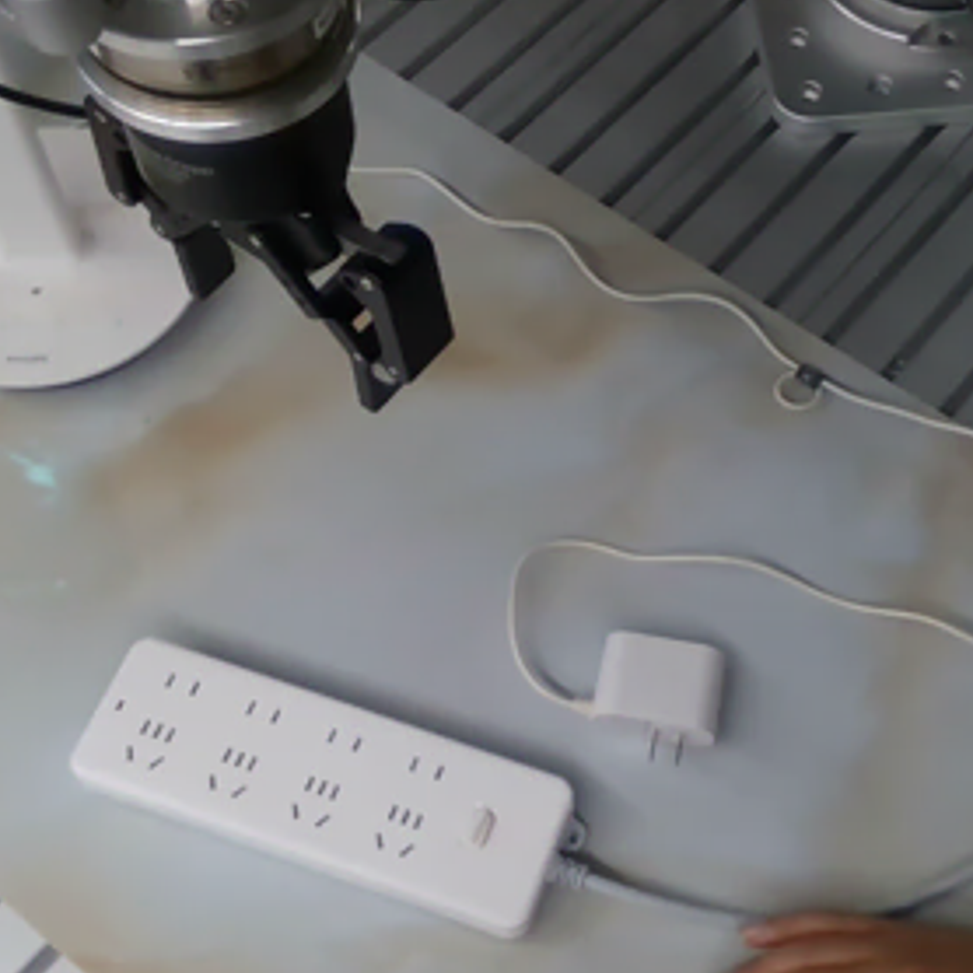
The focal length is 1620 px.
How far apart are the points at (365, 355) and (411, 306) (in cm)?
3.8
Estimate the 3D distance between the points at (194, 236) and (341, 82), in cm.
13.6
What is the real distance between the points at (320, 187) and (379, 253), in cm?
2.9
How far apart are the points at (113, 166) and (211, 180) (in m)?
0.113
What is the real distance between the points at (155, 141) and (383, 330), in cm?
10.0
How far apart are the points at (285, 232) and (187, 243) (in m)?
0.088
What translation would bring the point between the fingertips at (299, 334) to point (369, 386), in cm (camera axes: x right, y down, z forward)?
3.3, 2.3, -3.5
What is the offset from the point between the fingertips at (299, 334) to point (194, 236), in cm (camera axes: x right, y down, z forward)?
-3.8, -3.7, -1.7
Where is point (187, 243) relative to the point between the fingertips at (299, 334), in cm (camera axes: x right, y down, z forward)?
-4.0, -3.4, -1.9
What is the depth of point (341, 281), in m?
0.581
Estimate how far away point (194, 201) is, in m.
0.525
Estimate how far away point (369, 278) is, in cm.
53.9
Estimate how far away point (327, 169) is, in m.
0.534
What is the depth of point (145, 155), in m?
0.521
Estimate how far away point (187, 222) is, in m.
0.591
